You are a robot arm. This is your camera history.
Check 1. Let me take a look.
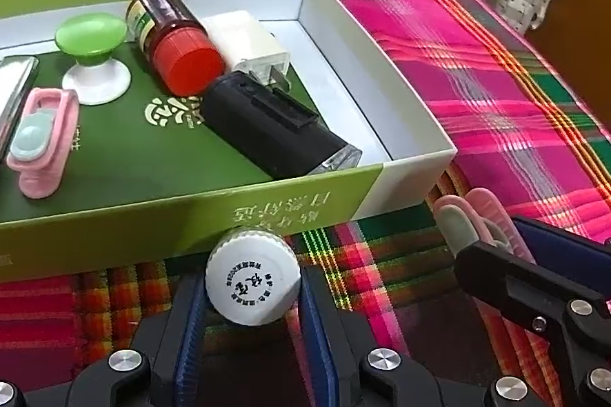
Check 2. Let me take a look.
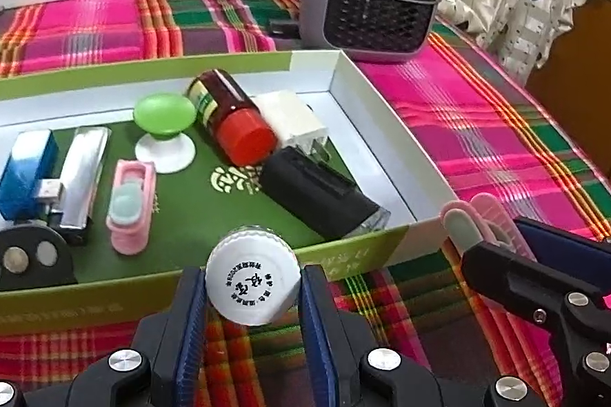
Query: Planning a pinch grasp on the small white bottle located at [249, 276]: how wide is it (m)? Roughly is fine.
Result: around 0.03 metres
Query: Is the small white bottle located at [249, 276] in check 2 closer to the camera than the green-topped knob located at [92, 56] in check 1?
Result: yes
